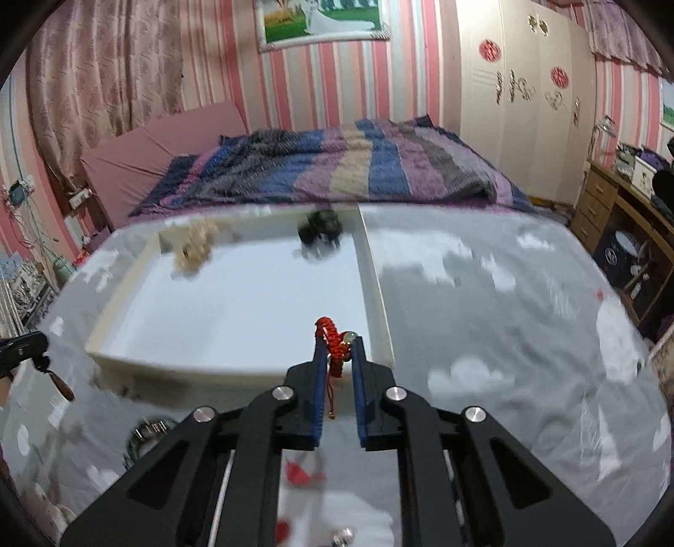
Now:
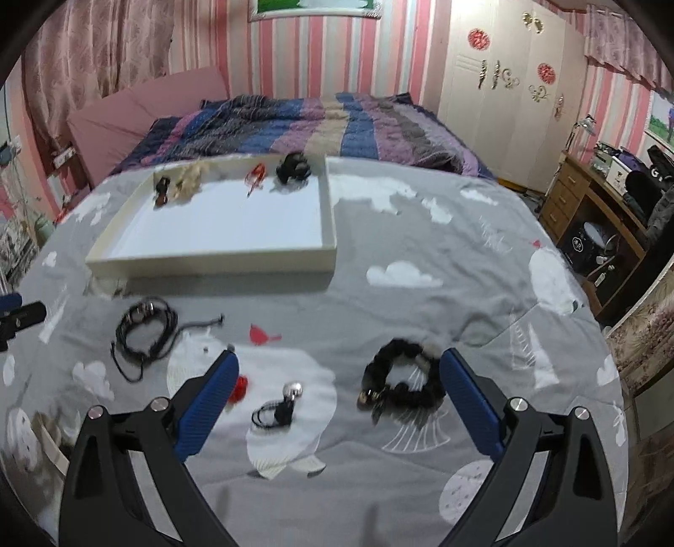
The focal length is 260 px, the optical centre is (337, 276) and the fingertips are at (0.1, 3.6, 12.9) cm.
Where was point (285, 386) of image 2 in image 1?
[333, 532]
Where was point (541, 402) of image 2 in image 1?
[602, 492]
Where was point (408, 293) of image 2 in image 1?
[478, 401]
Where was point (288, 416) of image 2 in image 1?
out of view
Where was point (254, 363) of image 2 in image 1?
[294, 507]
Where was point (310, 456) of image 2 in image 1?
out of view
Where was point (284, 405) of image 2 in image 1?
out of view
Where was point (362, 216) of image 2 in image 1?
[414, 292]
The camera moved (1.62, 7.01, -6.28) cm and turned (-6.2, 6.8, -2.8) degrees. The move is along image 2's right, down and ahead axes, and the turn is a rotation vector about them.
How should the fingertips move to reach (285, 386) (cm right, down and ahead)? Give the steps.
Match in image 1: (333, 532)
Lens distortion: too large to triangulate
Depth ≈ 18.6 cm
Right of the camera ≈ -4.0 cm
Down from the camera ≈ 8.5 cm
Offset = (right, down, depth) - fingertips = (-4.0, 8.5, 18.6) - (0.1, 3.6, 12.9) = (-4.1, 4.9, 5.7) cm
Would the fingertips close on that exact spot? no
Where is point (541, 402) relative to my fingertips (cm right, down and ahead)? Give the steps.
Match in image 1: (602, 492)
Lens distortion: too large to triangulate
Depth ≈ 17.1 cm
Right of the camera ≈ 19.9 cm
Down from the camera ≈ 12.2 cm
Offset = (right, down, depth) - fingertips = (19.9, 12.2, 17.1) - (0.1, 3.6, 12.9) = (19.8, 8.6, 4.2) cm
Would the fingertips close on that exact spot? no
